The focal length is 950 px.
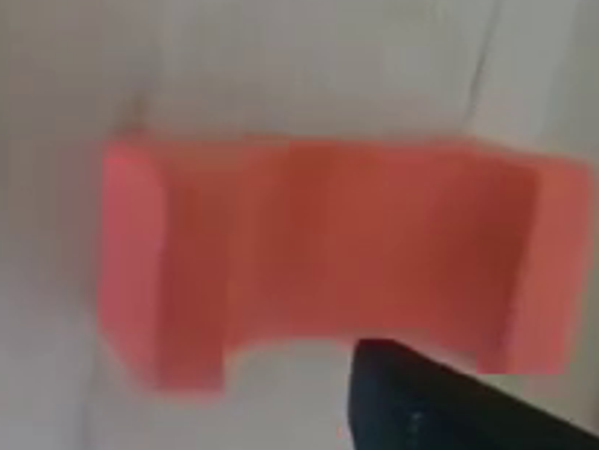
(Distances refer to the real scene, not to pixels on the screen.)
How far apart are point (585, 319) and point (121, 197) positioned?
91 mm

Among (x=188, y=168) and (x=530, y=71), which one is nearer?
(x=188, y=168)

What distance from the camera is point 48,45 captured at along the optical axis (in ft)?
0.432

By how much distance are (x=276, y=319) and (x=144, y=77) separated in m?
0.040

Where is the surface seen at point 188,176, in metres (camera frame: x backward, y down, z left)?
(-0.126, -0.006, 0.015)

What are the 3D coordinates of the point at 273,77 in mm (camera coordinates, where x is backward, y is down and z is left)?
(-148, -22, 5)

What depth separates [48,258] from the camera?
0.451 feet

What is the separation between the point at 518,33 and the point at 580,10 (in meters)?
0.012

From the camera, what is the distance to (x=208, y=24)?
142 millimetres

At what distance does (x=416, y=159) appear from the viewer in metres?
0.145

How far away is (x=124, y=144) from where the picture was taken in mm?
135

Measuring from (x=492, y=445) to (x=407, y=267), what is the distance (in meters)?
0.061

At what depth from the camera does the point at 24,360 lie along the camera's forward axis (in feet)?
0.456

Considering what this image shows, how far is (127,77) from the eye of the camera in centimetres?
13.8

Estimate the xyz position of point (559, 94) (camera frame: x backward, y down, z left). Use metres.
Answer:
(-0.171, -0.021, -0.041)

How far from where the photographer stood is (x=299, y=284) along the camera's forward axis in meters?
0.140

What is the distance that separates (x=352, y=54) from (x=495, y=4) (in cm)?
2.5

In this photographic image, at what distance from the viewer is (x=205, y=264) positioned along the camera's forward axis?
12.8 cm

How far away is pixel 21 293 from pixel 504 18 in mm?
88

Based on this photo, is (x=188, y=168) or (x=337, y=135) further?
(x=337, y=135)
